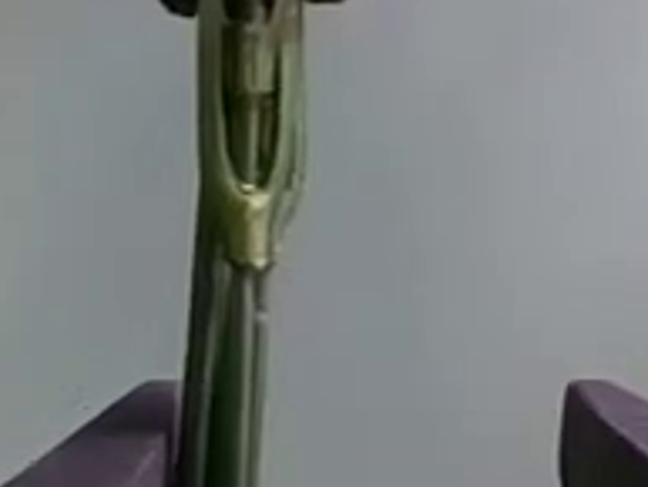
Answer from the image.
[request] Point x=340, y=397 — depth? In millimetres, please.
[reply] 278 mm
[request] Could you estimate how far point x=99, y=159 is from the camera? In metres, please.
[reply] 0.269 m
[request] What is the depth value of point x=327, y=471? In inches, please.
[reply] 10.9 in
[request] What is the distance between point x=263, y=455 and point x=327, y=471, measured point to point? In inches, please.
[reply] 0.7 in
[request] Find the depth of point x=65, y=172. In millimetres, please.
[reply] 267 mm
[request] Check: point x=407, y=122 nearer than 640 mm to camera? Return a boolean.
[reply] True
